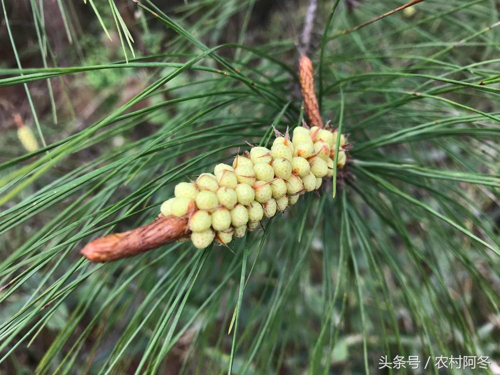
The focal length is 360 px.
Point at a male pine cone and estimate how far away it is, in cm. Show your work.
Pixel: (231, 196)
Opposite edges: (93, 260), (343, 142)
Span in pixels = √((343 - 93)² + (260 - 142)²) = 276 px
Physical span ≈ 7.5 cm
Distance = focal length · physical span / span in pixels = 360 · 7.5 / 276 = 9.8 cm
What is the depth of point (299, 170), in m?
0.110
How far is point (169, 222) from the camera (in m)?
0.092
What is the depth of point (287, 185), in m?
0.108
